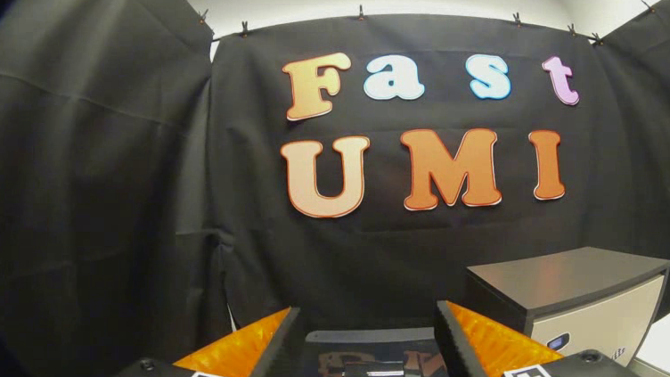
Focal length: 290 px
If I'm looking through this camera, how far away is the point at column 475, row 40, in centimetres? Maybe 102.8 centimetres.
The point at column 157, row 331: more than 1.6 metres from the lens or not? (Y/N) N
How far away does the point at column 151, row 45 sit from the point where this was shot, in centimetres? 69.8 centimetres from the camera.
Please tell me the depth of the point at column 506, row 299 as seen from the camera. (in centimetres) Its depth is about 39.9 centimetres.
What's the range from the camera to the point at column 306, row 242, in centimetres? It's 107.1 centimetres away.
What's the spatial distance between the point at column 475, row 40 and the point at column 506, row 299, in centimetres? About 120.8 centimetres.
